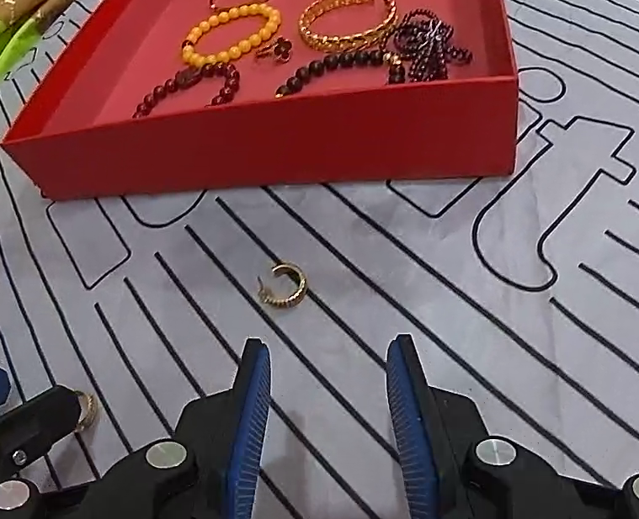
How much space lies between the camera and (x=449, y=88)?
0.535ft

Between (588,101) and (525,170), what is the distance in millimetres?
54

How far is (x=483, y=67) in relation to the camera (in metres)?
0.23

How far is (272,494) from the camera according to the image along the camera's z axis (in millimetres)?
159

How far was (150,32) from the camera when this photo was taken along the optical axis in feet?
1.11

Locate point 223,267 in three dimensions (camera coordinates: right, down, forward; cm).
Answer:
(-3.9, 0.3, 21.2)

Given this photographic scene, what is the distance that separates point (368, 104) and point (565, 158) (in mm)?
89

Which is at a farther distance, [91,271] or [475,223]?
[91,271]

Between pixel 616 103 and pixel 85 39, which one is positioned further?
pixel 85 39

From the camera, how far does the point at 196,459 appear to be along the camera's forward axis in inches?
3.14

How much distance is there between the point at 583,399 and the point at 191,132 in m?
0.17

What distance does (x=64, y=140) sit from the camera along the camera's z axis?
0.21 meters

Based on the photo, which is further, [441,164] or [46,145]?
[46,145]

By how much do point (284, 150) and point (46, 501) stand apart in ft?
0.52

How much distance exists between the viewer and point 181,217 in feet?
0.76

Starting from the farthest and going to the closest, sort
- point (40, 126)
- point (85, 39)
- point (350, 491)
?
point (85, 39) > point (40, 126) > point (350, 491)

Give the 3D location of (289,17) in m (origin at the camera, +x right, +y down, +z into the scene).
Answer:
(-0.019, -0.151, 0.302)

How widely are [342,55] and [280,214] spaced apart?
0.325 ft

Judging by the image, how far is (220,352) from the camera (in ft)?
0.63

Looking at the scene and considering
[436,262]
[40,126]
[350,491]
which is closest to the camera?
[350,491]

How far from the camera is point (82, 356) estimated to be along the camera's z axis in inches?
8.17

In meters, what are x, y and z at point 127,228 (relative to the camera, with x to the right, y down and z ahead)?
(-0.092, -0.014, 0.238)

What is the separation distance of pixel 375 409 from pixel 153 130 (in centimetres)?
13.8
